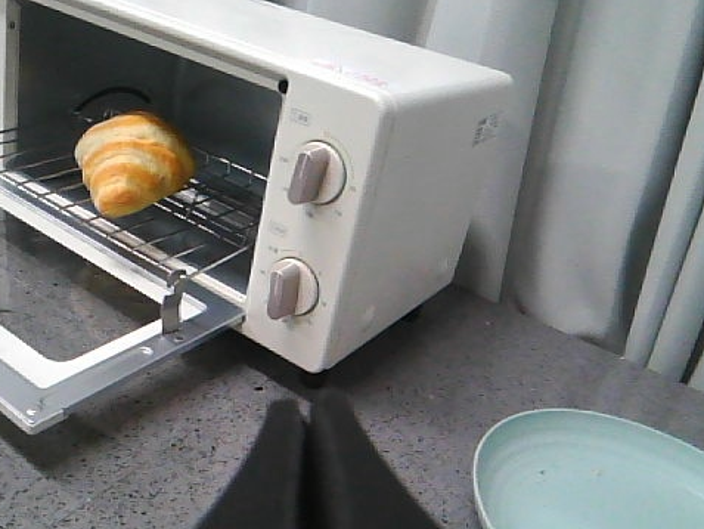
(1) Looking at this photo, would you say the spot at (154,497) is nearer to the camera than the spot at (477,383)?
Solution: Yes.
(2) The spot at (427,423) or the spot at (495,2): which one is farther away from the camera?
Solution: Of the spot at (427,423) and the spot at (495,2), the one with the larger depth is the spot at (495,2).
(3) the spot at (458,436) or the spot at (518,328) nearer to camera
Solution: Checking the spot at (458,436) against the spot at (518,328), the one with less depth is the spot at (458,436).
(4) Where along the depth axis is the spot at (391,217), counting from the camera? [centimetres]
Solution: Seen from the camera, the spot at (391,217) lies at a depth of 44.5 cm.
(5) Based on this photo, what's the distance between the spot at (495,2) and the spot at (477,383)? [centimetres]
Solution: A string stretched from the spot at (495,2) to the spot at (477,383) would measure 31.7 cm.
(6) Please estimate how far the spot at (391,217) lies from the spot at (458,436). [centimetres]
Solution: The spot at (458,436) lies at a distance from the spot at (391,217) of about 15.5 cm.
(7) How far apart are the spot at (154,497) and the spot at (518,328) in real space, point to point? [centimetres]
Solution: Measured point to point, the spot at (154,497) and the spot at (518,328) are 37.8 cm apart.
